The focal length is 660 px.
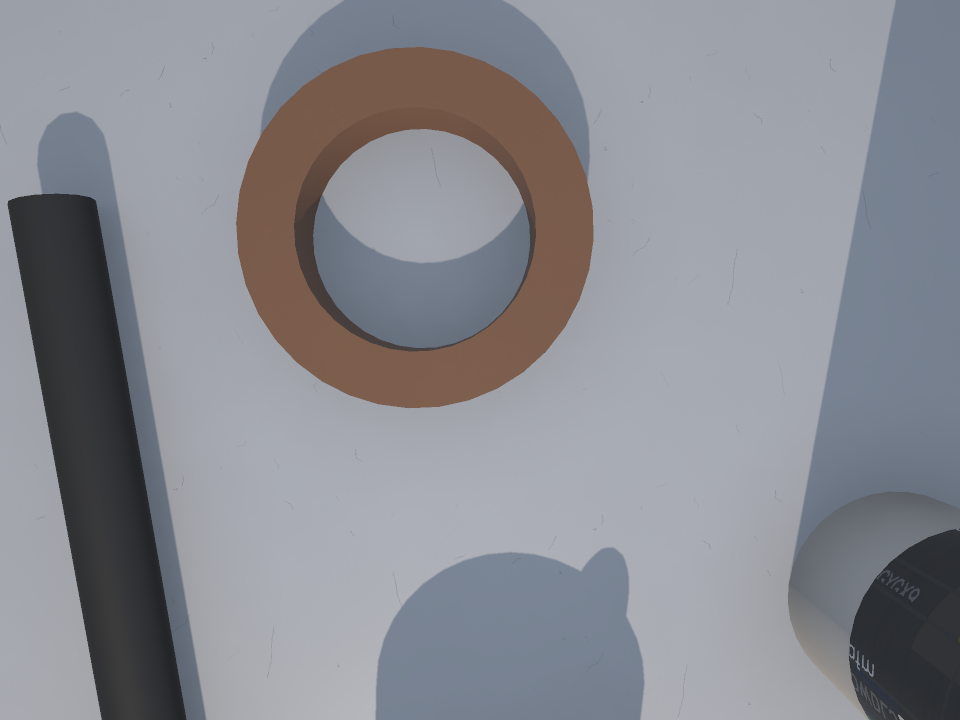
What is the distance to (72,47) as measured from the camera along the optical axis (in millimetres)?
228

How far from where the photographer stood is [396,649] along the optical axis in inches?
9.50

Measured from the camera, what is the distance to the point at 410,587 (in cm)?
24.0

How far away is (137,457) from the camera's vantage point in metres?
0.225

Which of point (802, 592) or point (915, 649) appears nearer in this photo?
point (915, 649)

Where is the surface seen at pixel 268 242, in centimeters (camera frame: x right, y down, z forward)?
(-6.6, -3.7, 20.8)

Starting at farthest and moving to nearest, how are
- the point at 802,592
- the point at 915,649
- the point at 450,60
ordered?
the point at 802,592 → the point at 450,60 → the point at 915,649

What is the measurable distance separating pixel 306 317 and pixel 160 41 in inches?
4.41

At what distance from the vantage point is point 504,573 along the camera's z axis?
0.786 ft

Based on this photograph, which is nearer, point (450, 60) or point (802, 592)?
point (450, 60)

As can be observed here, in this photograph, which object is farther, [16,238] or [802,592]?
[802,592]

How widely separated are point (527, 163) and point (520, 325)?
50 millimetres

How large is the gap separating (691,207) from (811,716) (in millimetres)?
191

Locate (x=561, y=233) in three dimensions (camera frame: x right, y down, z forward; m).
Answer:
(0.026, -0.040, 0.208)

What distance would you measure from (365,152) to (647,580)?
0.182 metres

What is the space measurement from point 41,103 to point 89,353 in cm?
9.2

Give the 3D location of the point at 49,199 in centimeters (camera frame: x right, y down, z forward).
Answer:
(-13.5, -5.0, 20.7)

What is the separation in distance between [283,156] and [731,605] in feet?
0.716

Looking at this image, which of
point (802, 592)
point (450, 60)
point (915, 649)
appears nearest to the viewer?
point (915, 649)

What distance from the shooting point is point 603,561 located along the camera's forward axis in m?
0.239

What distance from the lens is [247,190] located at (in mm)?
207

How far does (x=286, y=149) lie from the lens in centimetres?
20.6

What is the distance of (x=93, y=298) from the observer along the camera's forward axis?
0.214m
